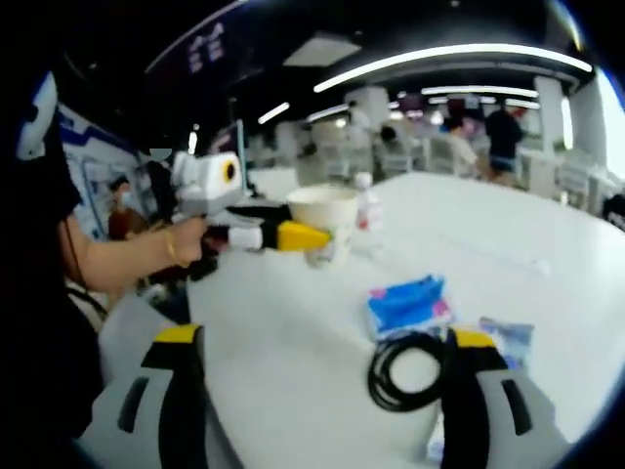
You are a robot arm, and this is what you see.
Input: The blue tissue pack at x=408, y=303 — depth?
Output: About 27.6 cm
Input: Roughly how far is the point at x=181, y=204 from the blue tissue pack at x=408, y=303 in the actual scene?
Output: About 33.2 cm
Input: Determine whether the point at x=181, y=204 or the point at x=359, y=186 is closer to the camera.
Output: The point at x=181, y=204
Input: Work out how far the point at x=497, y=251 is from the camera's viewpoint.
Output: About 34.4 cm
